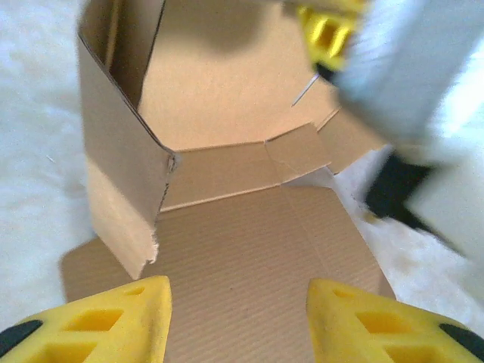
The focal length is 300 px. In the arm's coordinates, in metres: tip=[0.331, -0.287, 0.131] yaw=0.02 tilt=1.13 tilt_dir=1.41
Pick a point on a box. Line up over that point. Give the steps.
Box: pixel (199, 145)
Where the gripper would land: (168, 346)
Gap right in the picture ≈ 0.002 m
Gap up in the picture ≈ 0.160 m
Picture right, in the arm's axes = (cos(yaw), sin(yaw)) = (cos(0.02), sin(0.02)) = (1.000, 0.020)
Picture up, in the arm's axes = (-sin(yaw), cos(yaw)) = (-0.020, 1.000)
Move = gap right * picture right + gap up * picture up = 0.002 * (1.000, 0.020) + 0.160 * (-0.020, 1.000) = (-0.001, 0.160) m
New position = tip + move = (0.331, -0.287) + (-0.001, 0.160) = (0.330, -0.127) m
Length of the move = sqrt((-0.001)^2 + 0.160^2) = 0.160 m
Already lined up (within 0.02 m)? 0.160 >= 0.02, so no
